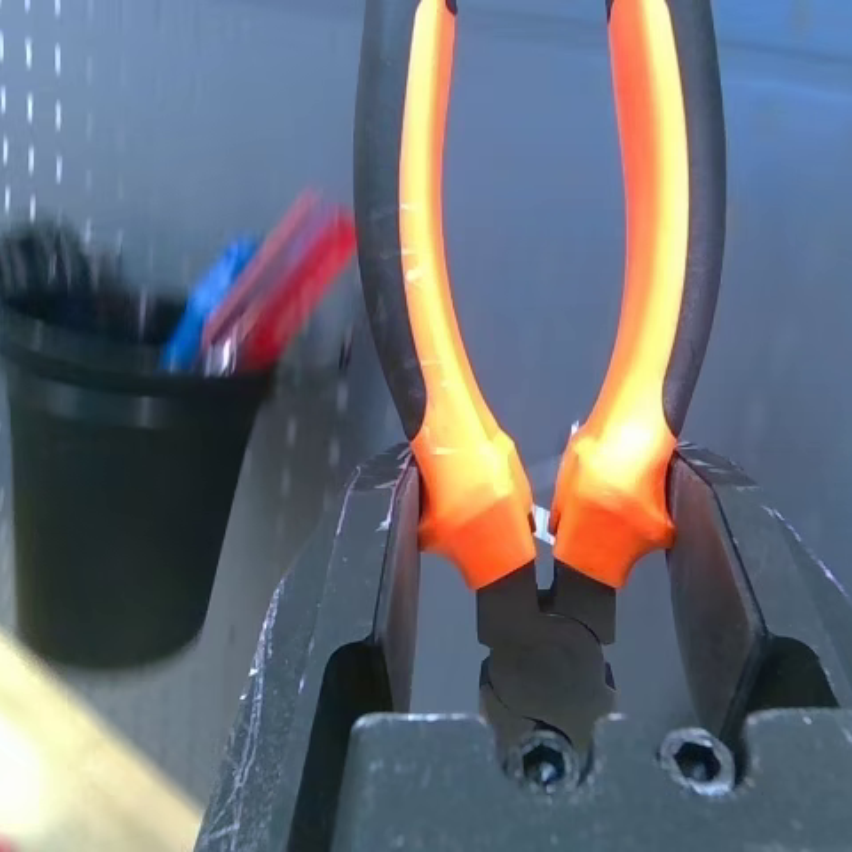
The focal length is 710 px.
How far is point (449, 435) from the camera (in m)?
0.11
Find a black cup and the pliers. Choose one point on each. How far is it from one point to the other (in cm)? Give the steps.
Black cup: pixel (128, 451), depth ≈ 20.3 cm
Pliers: pixel (547, 678), depth ≈ 11.3 cm
Gap across the image ≈ 11.8 cm
Depth gap = 20.3 - 11.3 = 9.0 cm
Total distance = √(gap across the image² + depth gap²) = √(11.8² + 9.0²) = 14.8 cm
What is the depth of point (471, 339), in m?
0.24
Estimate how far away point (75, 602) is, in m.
0.22
